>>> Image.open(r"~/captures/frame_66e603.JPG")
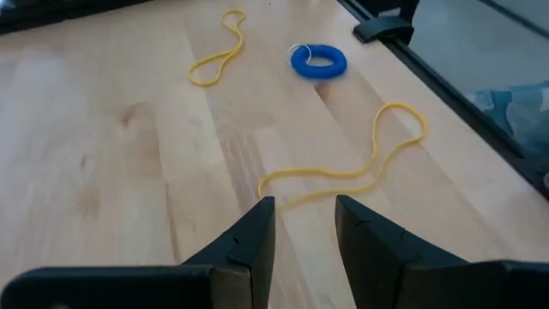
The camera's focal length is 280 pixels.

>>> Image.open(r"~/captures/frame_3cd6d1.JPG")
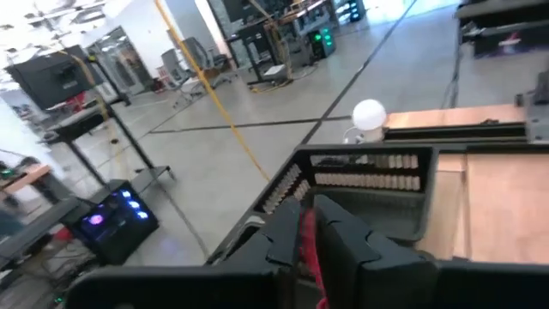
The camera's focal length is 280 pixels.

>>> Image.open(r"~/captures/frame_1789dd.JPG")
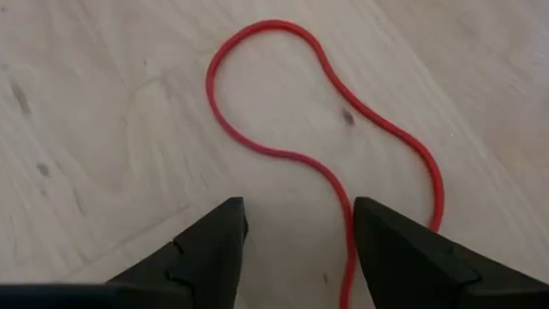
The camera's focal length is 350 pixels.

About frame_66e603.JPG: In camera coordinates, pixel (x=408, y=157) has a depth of 7.9 in.
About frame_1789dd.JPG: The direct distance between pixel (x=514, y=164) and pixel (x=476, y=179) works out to 0.5 in.
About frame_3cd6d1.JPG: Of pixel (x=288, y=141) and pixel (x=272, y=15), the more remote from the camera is pixel (x=272, y=15).
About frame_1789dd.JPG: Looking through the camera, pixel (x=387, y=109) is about 3.9 in away.
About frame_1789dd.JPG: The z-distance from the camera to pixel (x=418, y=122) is 3.9 in.
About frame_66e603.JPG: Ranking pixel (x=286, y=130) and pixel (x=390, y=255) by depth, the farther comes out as pixel (x=286, y=130).
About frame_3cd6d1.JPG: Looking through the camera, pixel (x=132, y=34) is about 205.7 in away.
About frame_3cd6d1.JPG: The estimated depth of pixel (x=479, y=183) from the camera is 17.5 in.
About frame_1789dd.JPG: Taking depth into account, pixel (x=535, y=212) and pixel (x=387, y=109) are 1.9 in apart.
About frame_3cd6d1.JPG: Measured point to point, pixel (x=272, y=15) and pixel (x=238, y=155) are 108.6 in apart.
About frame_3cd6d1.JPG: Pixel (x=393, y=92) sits 107.7 in from the camera.
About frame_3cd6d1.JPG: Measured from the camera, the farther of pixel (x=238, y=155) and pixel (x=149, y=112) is pixel (x=149, y=112).
